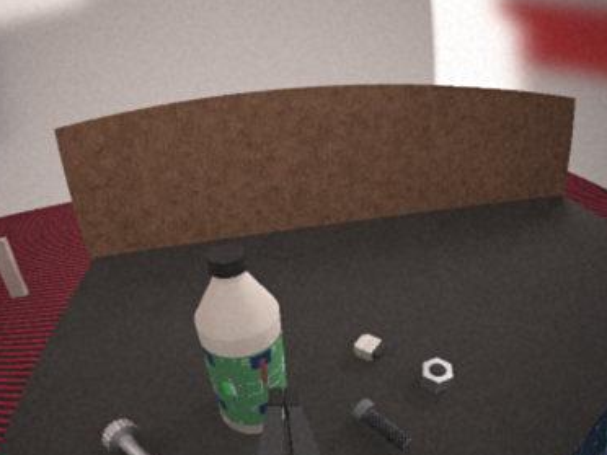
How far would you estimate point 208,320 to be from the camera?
0.261m

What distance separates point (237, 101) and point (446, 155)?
17.54 inches

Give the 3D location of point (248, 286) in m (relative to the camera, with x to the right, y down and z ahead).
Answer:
(-0.041, 0.044, 0.266)

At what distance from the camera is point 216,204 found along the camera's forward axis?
26.49 inches

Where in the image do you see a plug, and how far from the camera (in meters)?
[369, 348], 0.391 meters

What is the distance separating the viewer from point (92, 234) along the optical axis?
2.091 feet

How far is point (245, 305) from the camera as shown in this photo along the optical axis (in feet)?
0.853

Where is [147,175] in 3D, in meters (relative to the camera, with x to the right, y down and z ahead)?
(-0.285, -0.099, 0.620)

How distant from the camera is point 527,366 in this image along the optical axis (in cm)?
35.3

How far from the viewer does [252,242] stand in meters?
0.683

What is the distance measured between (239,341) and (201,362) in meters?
0.176

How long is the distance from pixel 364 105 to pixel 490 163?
348 millimetres

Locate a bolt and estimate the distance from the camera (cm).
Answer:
(379, 424), 29.3 cm

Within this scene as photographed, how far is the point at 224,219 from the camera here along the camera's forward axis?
0.688 meters

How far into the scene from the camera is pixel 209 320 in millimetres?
260

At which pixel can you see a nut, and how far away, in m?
(439, 371), 0.360 m

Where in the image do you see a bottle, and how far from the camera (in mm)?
(240, 340), 255 mm

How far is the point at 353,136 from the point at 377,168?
3.39 inches
